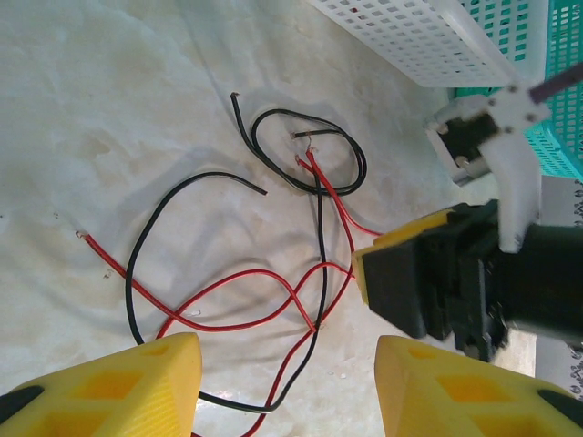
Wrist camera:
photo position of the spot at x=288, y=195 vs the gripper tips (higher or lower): higher
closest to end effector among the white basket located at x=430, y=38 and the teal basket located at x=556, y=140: white basket
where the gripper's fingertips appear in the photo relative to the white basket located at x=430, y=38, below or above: below
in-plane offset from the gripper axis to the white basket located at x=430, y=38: right: 0.108 m, up: 0.078 m
